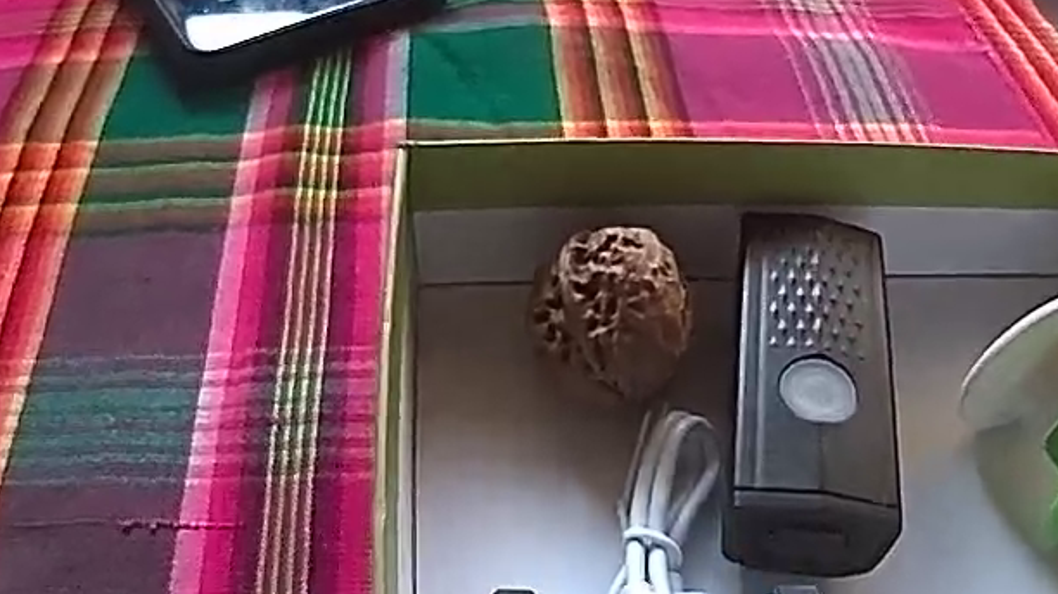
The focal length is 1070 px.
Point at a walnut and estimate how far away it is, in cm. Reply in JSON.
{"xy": [609, 309], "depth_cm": 17.3}
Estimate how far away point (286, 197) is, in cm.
21.8
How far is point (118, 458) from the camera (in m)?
0.17
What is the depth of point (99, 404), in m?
0.18
